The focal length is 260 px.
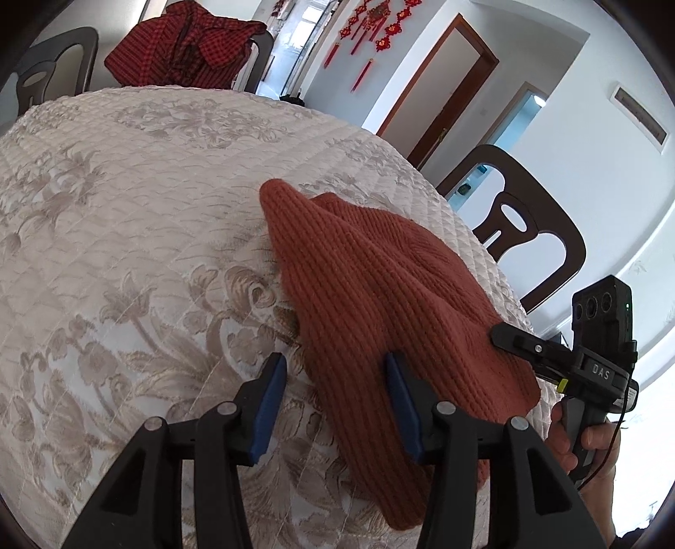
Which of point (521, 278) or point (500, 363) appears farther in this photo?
point (521, 278)

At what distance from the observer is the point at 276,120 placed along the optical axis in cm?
34.0

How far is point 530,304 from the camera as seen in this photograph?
45.2 centimetres

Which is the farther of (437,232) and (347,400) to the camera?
(437,232)

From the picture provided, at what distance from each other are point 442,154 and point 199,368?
309.5cm

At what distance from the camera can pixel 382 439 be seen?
9.9 cm

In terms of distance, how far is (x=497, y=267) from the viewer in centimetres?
36.0

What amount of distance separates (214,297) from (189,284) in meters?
0.017

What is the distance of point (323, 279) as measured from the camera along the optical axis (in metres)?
0.126

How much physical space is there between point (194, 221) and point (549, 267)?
1.479 m

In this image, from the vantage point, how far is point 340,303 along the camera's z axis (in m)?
0.123

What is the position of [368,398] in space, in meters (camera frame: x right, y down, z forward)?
(0.016, 0.048, 0.108)

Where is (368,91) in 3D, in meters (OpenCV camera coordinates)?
(0.323, -1.814, 1.838)

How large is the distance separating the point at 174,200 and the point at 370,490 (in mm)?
216

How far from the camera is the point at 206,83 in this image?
454mm

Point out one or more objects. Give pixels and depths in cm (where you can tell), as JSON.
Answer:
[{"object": "rust-orange ribbed knit garment", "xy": [380, 296], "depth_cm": 12.7}, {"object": "red checked cloth", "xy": [186, 47]}, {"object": "quilted floral tablecloth", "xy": [126, 211], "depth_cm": 13.3}, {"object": "dark wooden chair", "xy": [519, 228]}]

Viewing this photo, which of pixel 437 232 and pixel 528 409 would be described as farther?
pixel 437 232

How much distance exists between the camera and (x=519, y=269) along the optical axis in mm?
1133
